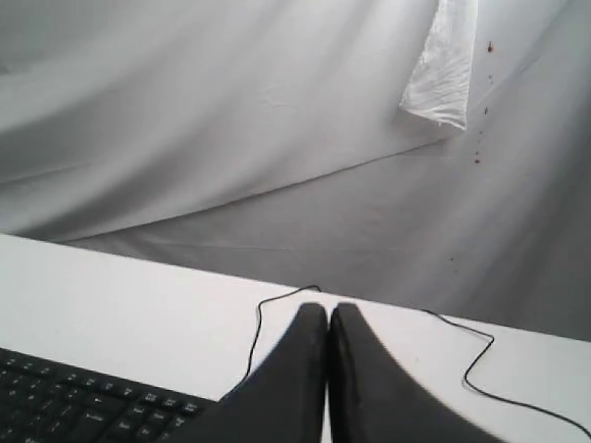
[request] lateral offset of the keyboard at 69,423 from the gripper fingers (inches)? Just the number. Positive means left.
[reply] +8
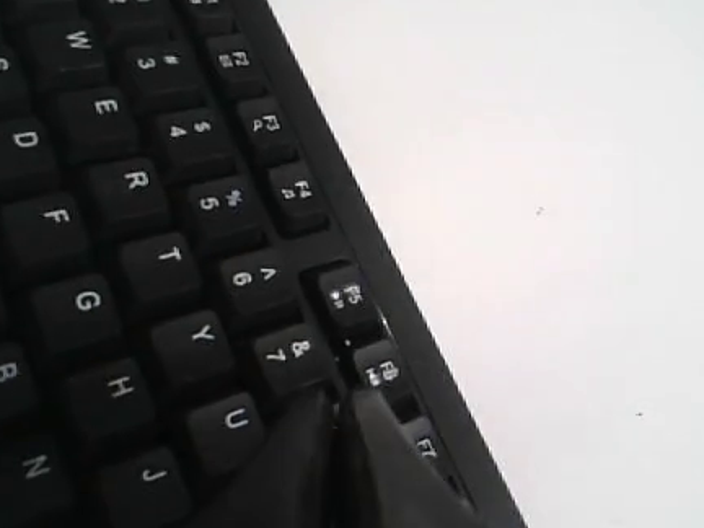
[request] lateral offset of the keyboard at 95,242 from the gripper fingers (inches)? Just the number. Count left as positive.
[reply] +2
